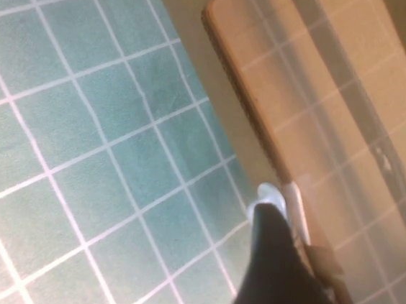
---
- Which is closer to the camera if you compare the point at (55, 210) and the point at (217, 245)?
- the point at (55, 210)
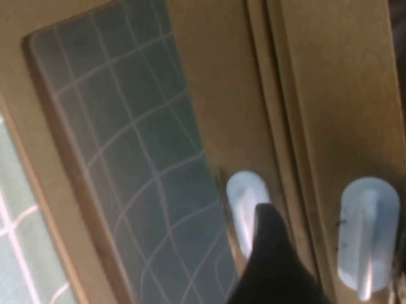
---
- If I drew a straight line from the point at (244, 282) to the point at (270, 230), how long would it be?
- 2.5 cm
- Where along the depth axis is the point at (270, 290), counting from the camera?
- 6.4 cm
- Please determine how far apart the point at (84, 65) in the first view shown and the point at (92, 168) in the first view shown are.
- 6.9 cm
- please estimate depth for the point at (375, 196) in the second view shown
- 11.4 cm
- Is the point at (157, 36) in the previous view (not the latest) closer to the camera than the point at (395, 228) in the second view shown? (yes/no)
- no
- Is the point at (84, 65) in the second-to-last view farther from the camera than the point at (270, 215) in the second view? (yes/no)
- yes
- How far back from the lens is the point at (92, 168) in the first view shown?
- 27.6 cm
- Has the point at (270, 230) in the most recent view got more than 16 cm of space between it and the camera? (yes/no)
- no
